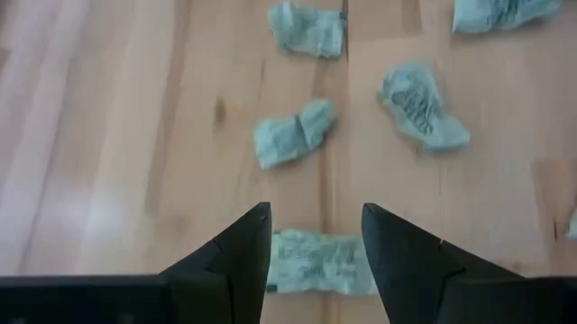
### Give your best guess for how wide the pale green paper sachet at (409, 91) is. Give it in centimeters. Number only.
2.7

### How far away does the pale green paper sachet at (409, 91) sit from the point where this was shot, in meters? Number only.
0.161

